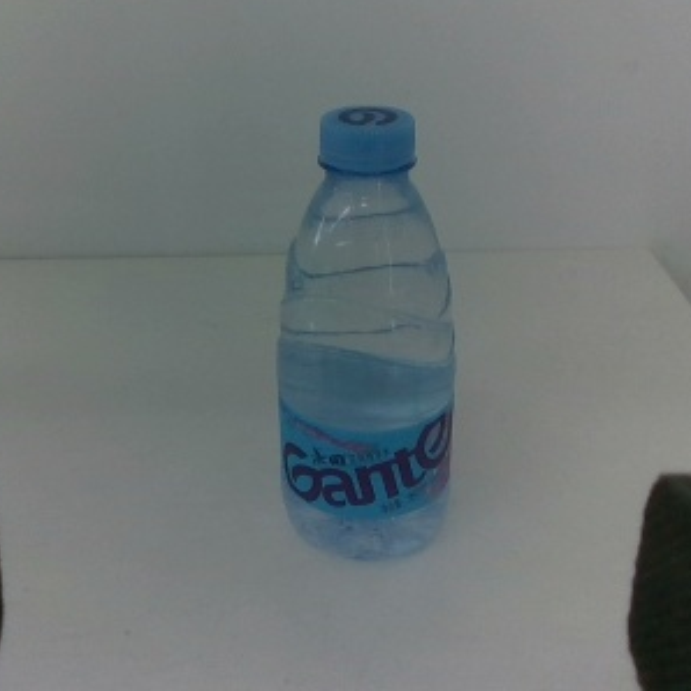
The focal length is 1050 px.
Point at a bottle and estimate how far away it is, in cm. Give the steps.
Location: (367, 362)
Edge pixels: (366, 107), (366, 557)
Span in pixels = 557 - 107 = 450 px
Actual span ≈ 16.3 cm
Depth = focal length · actual span / span in pixels = 1050 · 16.3 / 450 = 38.0 cm
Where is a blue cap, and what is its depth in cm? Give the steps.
Location: (367, 133)
Edge pixels: (321, 140), (413, 140)
Span in pixels = 413 - 321 = 92 px
Actual span ≈ 3.0 cm
Depth = focal length · actual span / span in pixels = 1050 · 3.0 / 92 = 34.2 cm
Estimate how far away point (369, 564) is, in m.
0.39
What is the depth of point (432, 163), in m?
0.63
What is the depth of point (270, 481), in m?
0.44
